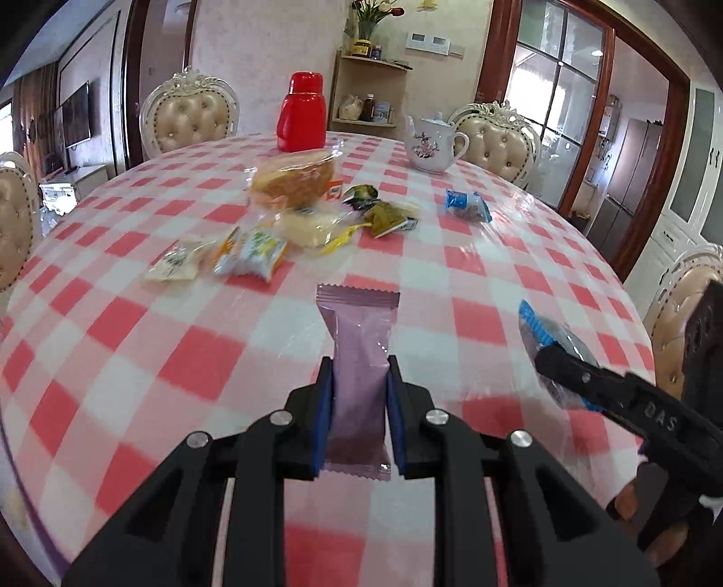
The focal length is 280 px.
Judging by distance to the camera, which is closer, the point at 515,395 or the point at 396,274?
the point at 515,395

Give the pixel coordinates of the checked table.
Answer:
(497, 280)

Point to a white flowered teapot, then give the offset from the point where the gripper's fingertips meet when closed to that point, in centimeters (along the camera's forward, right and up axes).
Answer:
(429, 147), offset (49.2, 17.7, 41.8)

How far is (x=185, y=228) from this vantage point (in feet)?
1.043

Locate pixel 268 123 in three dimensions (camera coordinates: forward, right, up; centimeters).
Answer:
(125.5, -50.7, 95.9)

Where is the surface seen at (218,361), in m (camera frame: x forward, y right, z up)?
(0.184, -0.105, -0.048)

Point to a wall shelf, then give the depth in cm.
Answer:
(368, 90), 123.4 cm

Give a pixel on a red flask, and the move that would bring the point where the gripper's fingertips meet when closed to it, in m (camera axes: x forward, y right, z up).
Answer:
(303,115), offset (0.477, -0.149, 0.511)

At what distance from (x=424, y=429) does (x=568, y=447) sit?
19.5 cm

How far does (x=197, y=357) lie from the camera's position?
0.182m

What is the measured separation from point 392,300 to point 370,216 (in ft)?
0.804

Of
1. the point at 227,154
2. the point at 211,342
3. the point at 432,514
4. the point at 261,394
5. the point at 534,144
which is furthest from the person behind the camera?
the point at 534,144

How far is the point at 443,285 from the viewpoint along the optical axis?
0.297 metres

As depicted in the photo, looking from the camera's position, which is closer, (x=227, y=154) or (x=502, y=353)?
(x=502, y=353)

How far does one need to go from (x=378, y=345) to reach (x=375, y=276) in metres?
0.187

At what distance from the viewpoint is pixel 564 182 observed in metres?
1.410

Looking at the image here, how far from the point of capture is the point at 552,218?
2.059 feet

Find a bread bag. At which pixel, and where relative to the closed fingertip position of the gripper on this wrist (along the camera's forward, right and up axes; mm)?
(296, 181), offset (139, -67, 157)

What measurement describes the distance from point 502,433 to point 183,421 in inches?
8.79

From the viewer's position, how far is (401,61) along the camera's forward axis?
1.124 metres

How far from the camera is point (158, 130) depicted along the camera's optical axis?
83.7 centimetres

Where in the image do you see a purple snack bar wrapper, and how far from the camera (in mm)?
(359, 361), 105 mm

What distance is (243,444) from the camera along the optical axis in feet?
0.202
